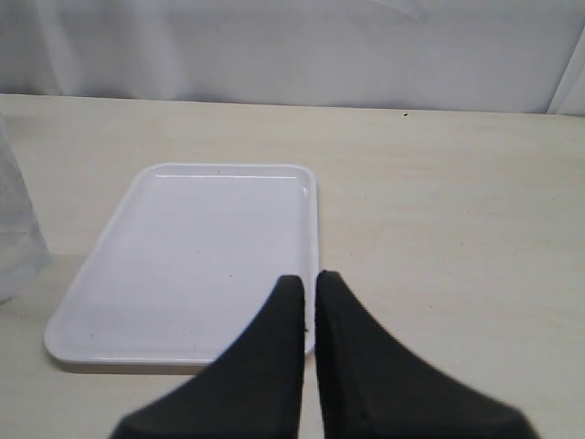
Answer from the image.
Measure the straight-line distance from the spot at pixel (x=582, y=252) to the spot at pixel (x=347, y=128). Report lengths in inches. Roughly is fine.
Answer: 13 inches.
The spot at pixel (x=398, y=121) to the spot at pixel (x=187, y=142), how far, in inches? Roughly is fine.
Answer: 12 inches.
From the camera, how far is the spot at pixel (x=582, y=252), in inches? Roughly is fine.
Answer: 17 inches.
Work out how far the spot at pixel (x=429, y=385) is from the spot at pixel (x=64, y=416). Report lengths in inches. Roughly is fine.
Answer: 12 inches.
